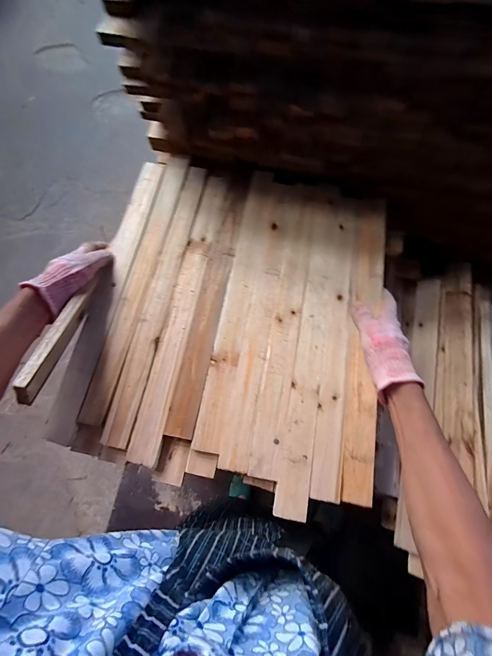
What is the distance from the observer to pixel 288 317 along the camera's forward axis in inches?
17.88

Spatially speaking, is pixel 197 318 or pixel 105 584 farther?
pixel 197 318

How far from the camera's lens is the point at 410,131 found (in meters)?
0.436

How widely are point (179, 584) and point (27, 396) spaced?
24.7 cm

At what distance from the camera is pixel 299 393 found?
422 mm

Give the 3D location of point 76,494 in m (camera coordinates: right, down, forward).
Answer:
(-1.036, 1.016, 1.767)

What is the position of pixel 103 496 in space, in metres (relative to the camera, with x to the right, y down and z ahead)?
(-0.862, 1.019, 1.747)

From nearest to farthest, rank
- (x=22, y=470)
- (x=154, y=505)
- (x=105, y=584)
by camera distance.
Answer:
(x=105, y=584) → (x=154, y=505) → (x=22, y=470)

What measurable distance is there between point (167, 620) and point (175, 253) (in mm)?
444

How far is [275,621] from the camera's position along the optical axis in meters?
0.241

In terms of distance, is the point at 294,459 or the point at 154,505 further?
the point at 154,505

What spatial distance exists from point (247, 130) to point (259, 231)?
6.16 inches

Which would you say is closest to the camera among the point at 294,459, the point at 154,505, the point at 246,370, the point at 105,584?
the point at 105,584

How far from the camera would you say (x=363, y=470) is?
38.7 centimetres

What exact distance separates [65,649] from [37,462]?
6.751ft

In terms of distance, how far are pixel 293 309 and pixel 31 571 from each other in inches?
15.64

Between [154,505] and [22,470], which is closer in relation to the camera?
[154,505]

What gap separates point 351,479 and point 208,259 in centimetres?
38.9

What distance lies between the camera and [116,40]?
0.405m

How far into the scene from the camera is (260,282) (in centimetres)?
47.4

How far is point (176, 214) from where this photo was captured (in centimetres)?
51.3

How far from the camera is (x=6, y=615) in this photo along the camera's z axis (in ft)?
0.628

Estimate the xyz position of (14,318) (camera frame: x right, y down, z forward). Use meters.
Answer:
(-0.278, -0.011, 0.348)
